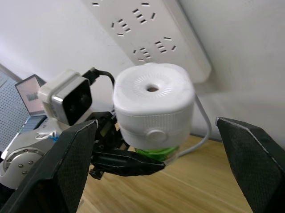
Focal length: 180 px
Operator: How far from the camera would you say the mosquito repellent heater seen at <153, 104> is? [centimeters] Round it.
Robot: around 10 centimeters
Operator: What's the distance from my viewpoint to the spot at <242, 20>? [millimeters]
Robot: around 156 millimeters
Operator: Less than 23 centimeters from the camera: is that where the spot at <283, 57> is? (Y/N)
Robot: Y
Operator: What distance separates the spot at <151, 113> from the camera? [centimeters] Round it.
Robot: around 10 centimeters
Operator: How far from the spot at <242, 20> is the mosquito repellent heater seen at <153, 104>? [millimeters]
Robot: around 126 millimeters
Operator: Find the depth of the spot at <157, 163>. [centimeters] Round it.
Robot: around 14 centimeters
